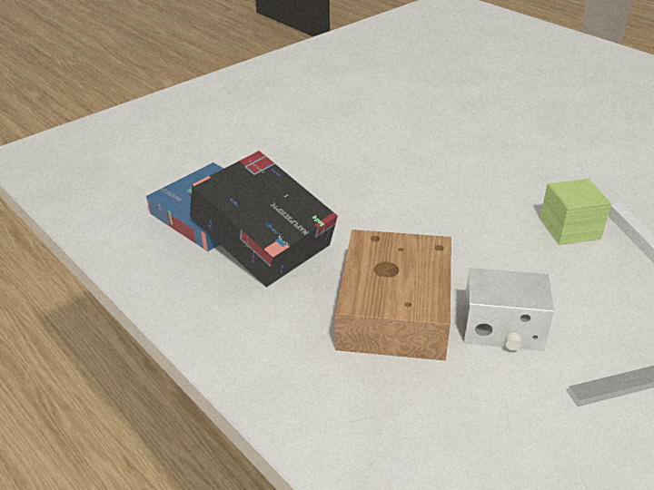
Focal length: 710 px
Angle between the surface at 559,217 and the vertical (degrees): 0
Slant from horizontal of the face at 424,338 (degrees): 90
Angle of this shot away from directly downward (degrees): 52
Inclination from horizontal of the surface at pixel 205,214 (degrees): 90
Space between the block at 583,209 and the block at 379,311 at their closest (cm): 13
